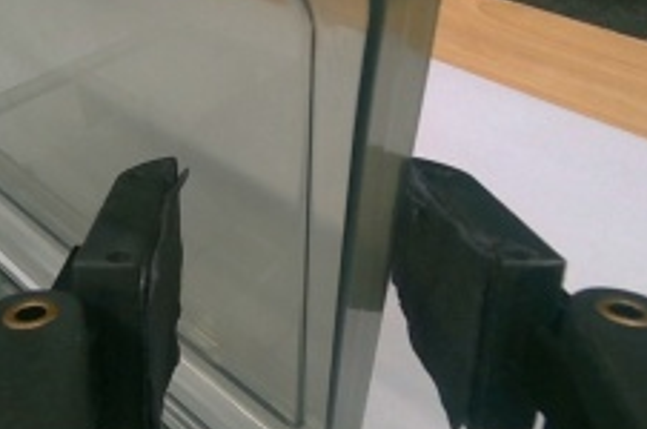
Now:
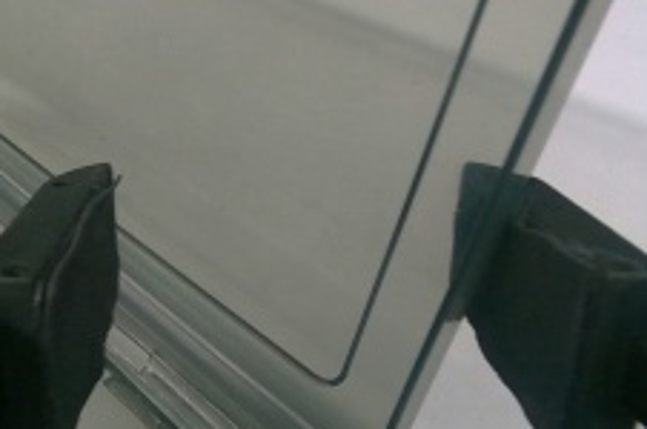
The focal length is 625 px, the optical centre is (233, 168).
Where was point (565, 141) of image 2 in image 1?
hidden
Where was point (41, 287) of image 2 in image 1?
on the gripper
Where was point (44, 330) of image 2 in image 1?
on the gripper
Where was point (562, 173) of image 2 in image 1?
hidden
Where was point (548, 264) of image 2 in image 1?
on the gripper
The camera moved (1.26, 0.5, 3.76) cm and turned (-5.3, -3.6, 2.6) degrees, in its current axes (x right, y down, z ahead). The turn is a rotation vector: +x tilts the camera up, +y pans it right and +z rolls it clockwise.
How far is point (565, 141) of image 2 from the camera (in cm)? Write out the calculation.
Match in image 1: hidden, so can't triangulate
Depth by eye ≈ 18.7 cm
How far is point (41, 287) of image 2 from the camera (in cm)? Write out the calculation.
Match in image 1: it moves with the camera, so can't triangulate
Depth by eye ≈ 6.6 cm
